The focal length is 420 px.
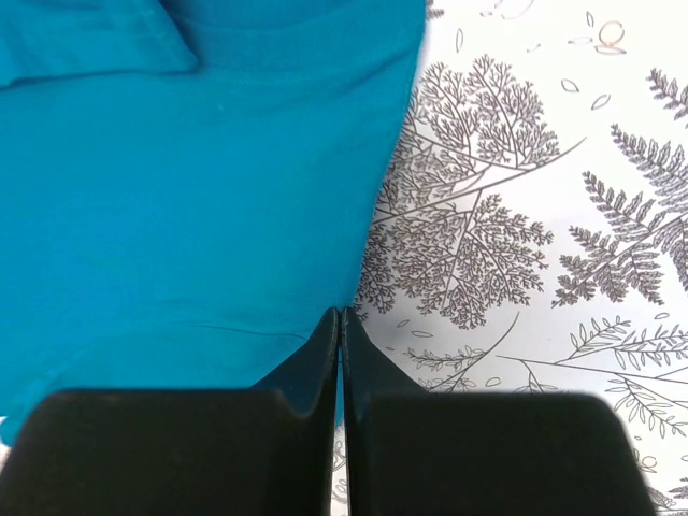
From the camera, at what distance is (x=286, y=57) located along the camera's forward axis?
15.8 centimetres

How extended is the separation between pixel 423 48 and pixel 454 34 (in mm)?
12

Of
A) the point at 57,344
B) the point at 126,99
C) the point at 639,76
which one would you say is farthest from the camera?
the point at 57,344

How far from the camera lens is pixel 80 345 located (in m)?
0.219

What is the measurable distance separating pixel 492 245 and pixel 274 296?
96mm

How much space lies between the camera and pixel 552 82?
0.148m

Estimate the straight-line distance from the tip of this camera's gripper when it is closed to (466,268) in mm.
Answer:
60

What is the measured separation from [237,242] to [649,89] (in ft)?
0.541

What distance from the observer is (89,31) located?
164 millimetres

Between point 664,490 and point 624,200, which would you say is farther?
point 664,490

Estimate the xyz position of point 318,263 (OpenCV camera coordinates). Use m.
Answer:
(-0.011, 0.000, 0.182)

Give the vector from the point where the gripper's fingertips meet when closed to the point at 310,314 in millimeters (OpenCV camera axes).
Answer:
(-14, 4, 42)

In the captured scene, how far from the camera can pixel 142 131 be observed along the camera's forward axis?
0.176 metres

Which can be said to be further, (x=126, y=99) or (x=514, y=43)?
(x=126, y=99)

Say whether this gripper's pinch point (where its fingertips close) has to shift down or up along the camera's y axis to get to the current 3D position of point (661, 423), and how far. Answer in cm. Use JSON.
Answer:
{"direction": "down", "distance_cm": 5.0}

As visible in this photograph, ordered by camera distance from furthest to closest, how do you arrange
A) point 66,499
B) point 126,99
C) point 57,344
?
1. point 57,344
2. point 126,99
3. point 66,499

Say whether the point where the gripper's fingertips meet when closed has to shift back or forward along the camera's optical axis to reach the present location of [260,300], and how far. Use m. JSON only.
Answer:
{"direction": "forward", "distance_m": 0.043}

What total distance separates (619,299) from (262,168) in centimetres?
15.3

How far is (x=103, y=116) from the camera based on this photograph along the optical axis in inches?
6.98

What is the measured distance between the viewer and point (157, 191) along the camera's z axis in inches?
7.21

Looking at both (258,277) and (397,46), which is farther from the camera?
(258,277)

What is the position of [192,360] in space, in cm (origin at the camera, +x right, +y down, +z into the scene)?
(-7.6, 4.9, 21.1)

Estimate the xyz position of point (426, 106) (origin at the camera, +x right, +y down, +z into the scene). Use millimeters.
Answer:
(31, -58, 158)

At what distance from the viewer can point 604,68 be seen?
144 millimetres

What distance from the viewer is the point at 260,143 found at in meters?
0.169

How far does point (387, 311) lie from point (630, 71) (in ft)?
0.411
